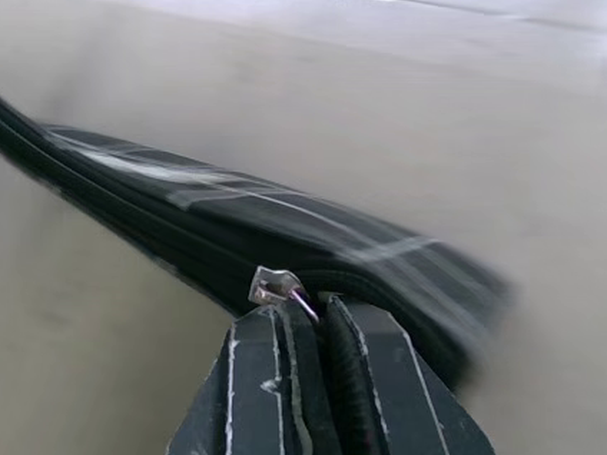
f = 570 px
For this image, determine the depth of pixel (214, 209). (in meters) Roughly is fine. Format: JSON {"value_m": 0.11}
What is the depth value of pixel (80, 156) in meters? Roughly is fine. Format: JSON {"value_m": 0.13}
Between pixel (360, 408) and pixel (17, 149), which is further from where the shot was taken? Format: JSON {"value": "pixel (17, 149)"}
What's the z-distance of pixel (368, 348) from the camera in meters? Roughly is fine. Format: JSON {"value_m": 0.07}
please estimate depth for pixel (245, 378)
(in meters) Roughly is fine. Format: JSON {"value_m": 0.07}
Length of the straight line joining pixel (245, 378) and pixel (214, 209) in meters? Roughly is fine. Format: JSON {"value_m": 0.05}
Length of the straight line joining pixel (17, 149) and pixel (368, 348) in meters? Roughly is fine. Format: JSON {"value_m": 0.10}
